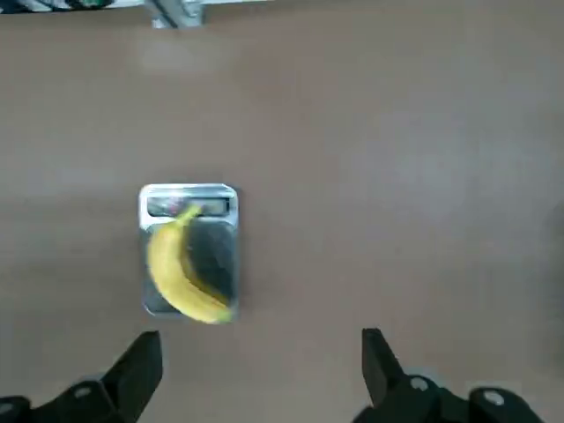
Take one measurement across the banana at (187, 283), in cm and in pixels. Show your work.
Real span ≈ 14.5 cm
Endpoints: (169, 222), (198, 320)
Span in the image = √((198 − 169)² + (320 − 222)²) = 102 px
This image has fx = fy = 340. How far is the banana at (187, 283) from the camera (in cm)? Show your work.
Distance from the camera = focal length × real span ÷ span in the image = 340 × 14.5 ÷ 102 = 48.3 cm
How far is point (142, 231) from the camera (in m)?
0.544
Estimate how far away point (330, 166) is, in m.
0.526
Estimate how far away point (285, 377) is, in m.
0.535
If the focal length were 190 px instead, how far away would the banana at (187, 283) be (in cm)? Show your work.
Distance from the camera = focal length × real span ÷ span in the image = 190 × 14.5 ÷ 102 = 27.0 cm
